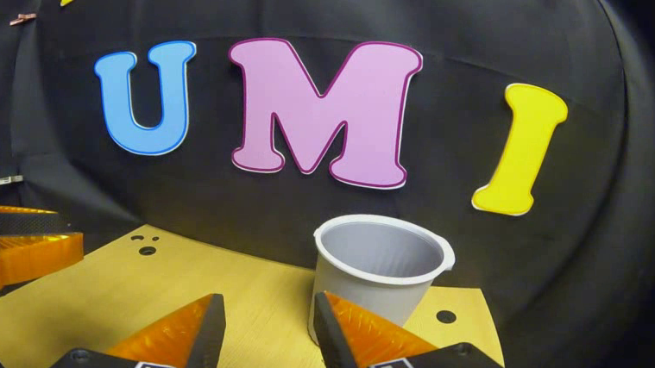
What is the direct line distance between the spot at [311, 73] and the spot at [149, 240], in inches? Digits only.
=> 28.3
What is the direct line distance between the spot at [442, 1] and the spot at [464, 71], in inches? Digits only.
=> 6.0
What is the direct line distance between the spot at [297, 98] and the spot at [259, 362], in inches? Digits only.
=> 21.6
